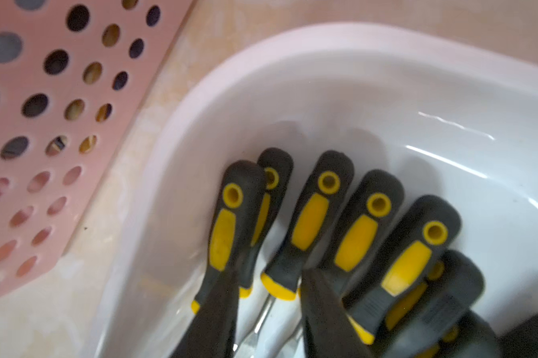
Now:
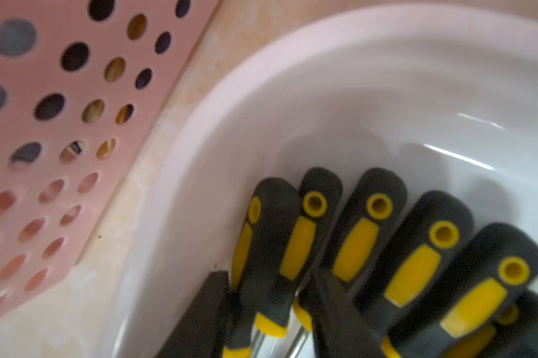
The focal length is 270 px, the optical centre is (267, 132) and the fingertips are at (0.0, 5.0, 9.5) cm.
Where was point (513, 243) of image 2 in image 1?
[434, 209]
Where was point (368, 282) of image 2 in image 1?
[324, 254]
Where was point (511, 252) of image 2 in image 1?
[433, 217]
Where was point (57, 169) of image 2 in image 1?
[43, 162]
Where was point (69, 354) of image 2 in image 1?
[59, 340]
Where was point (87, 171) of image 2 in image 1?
[71, 165]
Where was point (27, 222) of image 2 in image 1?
[17, 210]
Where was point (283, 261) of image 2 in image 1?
[253, 235]
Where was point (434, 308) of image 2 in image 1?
[378, 272]
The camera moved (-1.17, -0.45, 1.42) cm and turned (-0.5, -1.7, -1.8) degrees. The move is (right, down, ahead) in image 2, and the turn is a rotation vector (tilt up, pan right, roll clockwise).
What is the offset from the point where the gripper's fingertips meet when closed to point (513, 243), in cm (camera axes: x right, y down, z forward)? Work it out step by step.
Match in image 1: (434, 209)
Lens distortion: small
Corrected for the turn = (434, 209) rotated by (0.5, 1.7, 1.8) degrees = (442, 213)
Parallax in x = 442 − 513 = -71 px
Pixels from centre = 442 − 267 = 175 px
Depth = (focal length × move right − pixels from centre × move ahead) / parallax = (270 × (-1.17) − 175 × 1.42) / (-71) = (-315.9 − 248.5) / (-71) = -564.4 / (-71) = 7.9 cm
Right of the camera ≈ 7.2 cm
Down from the camera ≈ 3.1 cm
From the fingertips = (right, down, depth) − fingertips = (7.2, 3.1, 7.9) − (0.0, 5.0, 9.5) = (7.2, -1.9, -1.6) cm
Between the fingers? no
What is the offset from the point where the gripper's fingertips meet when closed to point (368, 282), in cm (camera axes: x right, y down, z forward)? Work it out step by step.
Match in image 1: (324, 254)
Lens distortion: small
Corrected for the turn = (324, 254) rotated by (0.5, 1.7, 1.8) degrees = (328, 254)
Parallax in x = 328 − 368 = -40 px
Pixels from centre = 328 − 267 = 61 px
Depth = (focal length × move right − pixels from centre × move ahead) / parallax = (270 × (-1.17) − 61 × 1.42) / (-40) = (-315.9 − 86.62) / (-40) = -402.52 / (-40) = 10.1 cm
Right of the camera ≈ 3.8 cm
Down from the camera ≈ 5.3 cm
From the fingertips = (right, down, depth) − fingertips = (3.8, 5.3, 10.1) − (0.0, 5.0, 9.5) = (3.8, 0.3, 0.6) cm
Between the fingers? maybe
